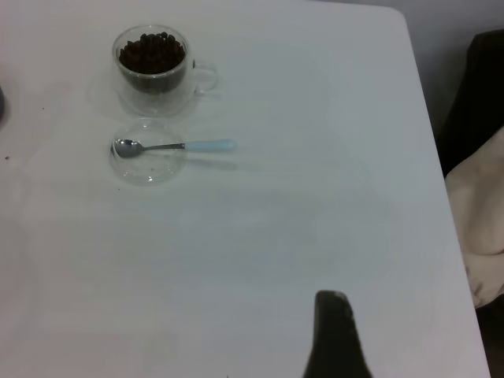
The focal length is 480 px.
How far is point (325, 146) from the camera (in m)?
0.579
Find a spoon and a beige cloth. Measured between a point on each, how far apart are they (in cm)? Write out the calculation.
Spoon: at (127, 147), depth ≈ 55.0 cm
Beige cloth: at (475, 184), depth ≈ 73.3 cm
Gap across the image ≈ 48.4 cm
Depth gap = 73.3 − 55.0 = 18.3 cm
Distance = √(gap across the image² + depth gap²) = √(48.4² + 18.3²) = 51.7 cm
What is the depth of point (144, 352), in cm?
44.0
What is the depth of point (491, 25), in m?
0.854
